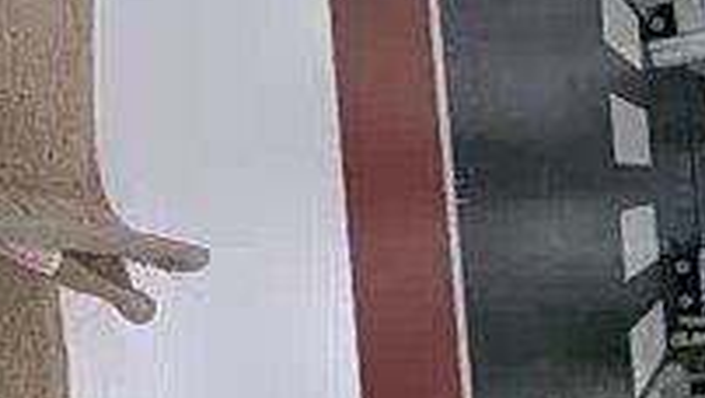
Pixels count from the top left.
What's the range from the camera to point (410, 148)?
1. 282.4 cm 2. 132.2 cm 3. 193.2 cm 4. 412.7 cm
1. 282.4 cm
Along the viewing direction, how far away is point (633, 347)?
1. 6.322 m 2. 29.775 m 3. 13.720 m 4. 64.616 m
1. 6.322 m
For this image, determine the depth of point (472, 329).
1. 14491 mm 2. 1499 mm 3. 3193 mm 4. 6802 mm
3. 3193 mm
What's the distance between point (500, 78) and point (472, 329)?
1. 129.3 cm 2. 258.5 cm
1. 129.3 cm
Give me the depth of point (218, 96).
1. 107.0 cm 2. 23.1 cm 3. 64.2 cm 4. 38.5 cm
4. 38.5 cm
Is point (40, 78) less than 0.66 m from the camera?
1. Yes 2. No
1. Yes
